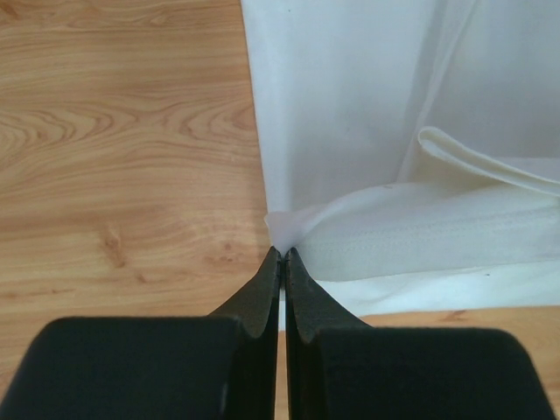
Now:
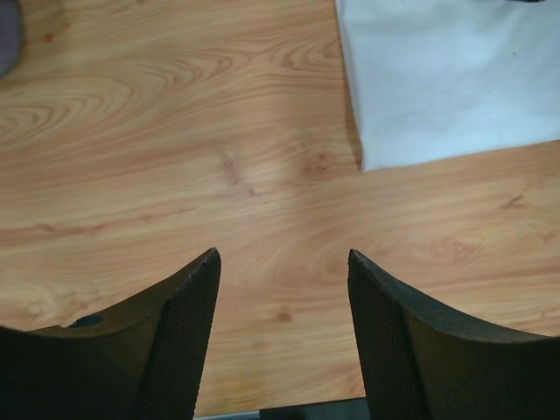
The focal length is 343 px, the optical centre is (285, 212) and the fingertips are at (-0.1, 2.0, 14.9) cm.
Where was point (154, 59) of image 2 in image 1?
[9, 107]
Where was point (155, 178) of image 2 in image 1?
[20, 251]
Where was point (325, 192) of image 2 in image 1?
[232, 286]
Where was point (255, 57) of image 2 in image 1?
[145, 118]
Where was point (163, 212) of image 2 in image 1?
[31, 291]
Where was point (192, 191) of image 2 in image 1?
[67, 270]
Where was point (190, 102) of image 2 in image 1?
[60, 166]
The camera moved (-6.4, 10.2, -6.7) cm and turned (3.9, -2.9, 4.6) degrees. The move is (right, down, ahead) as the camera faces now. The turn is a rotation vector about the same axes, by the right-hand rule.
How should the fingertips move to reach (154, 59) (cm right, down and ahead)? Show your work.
Same point in image 1: (9, 107)
Lens distortion: small
With the camera's turn undone = (9, 107) rotated by (-3.9, 2.9, -4.6) degrees = (34, 156)
Shift in x = 34 - 154 = -120 px
Pixels from centre = 34 - 285 = -251 px
Depth = (focal length · move right - pixels from centre · move ahead) / shift = (343 · (-6.4) - (-251) · (-6.7)) / (-120) = (-2195.2 - 1681.7) / (-120) = -3876.9 / (-120) = 32.3 cm
Right of the camera ≈ -12.6 cm
Down from the camera ≈ -14.6 cm
Offset = (right, down, depth) - fingertips = (-12.6, -14.6, 32.3) - (-0.1, 2.0, 14.9) = (-12.5, -16.6, 17.4) cm
Between the fingers? no
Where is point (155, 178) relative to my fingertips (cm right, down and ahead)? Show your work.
Same point in image 1: (20, 251)
Lens distortion: small
With the camera's turn undone = (20, 251) rotated by (-3.9, 2.9, -4.6) degrees = (49, 293)
Shift in y = 293 - 178 = 115 px
Pixels from centre = 293 - 212 = 81 px
Depth = (focal length · move down - pixels from centre · move ahead) / shift = (343 · 10.2 - 81 · (-6.7)) / 115 = (3498.6 - (-542.7)) / 115 = 4041.3 / 115 = 35.1 cm
Right of the camera ≈ -13.5 cm
Down from the camera ≈ -3.5 cm
Offset = (right, down, depth) - fingertips = (-13.5, -3.5, 35.1) - (-0.1, 2.0, 14.9) = (-13.4, -5.5, 20.2) cm
Between the fingers? no
